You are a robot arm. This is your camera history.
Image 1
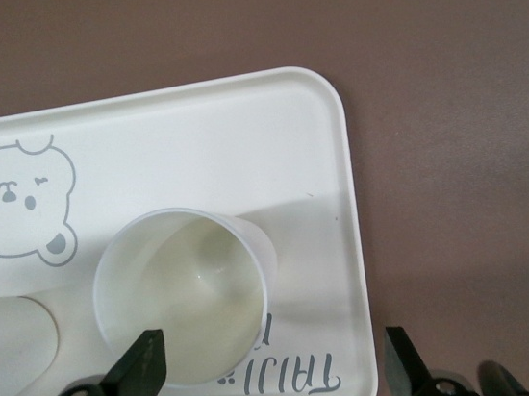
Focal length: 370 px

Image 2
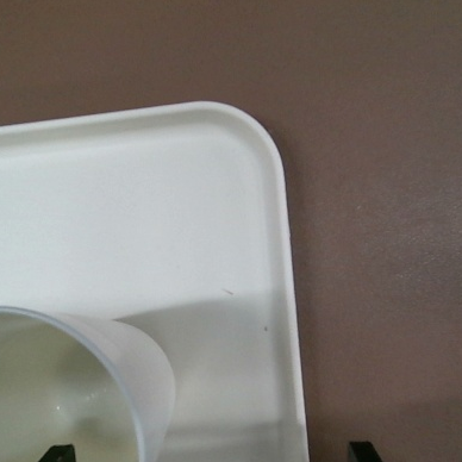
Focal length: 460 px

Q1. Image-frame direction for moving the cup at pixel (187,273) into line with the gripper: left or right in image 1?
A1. right

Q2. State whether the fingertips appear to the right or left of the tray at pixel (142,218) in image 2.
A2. right

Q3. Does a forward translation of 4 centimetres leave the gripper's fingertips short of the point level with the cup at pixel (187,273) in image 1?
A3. yes

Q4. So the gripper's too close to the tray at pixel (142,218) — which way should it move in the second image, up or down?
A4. down

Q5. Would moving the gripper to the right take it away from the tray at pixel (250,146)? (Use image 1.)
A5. yes

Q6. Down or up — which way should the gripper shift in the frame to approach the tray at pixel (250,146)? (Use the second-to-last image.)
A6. up

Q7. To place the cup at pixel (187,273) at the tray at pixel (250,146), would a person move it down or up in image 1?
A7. up

